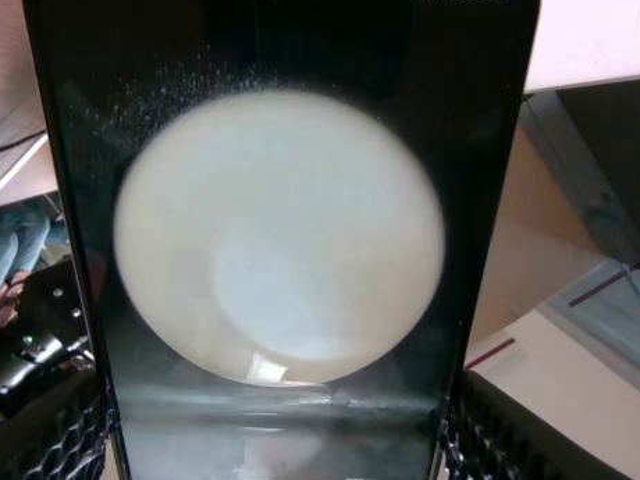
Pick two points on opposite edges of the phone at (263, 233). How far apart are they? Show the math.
Real size ≈ 7.1 cm
Opposite edges: (70, 233), (490, 233)
Size in pixels = 490 - 70 = 420 px
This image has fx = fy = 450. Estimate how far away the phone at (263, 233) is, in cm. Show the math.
Depth = focal length × real size / size in pixels = 450 × 7.1 / 420 = 7.6 cm
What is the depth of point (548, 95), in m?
0.859
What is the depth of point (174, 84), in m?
0.068
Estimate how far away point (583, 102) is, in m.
0.806
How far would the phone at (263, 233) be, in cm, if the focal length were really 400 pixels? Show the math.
Depth = focal length × real size / size in pixels = 400 × 7.1 / 420 = 6.8 cm
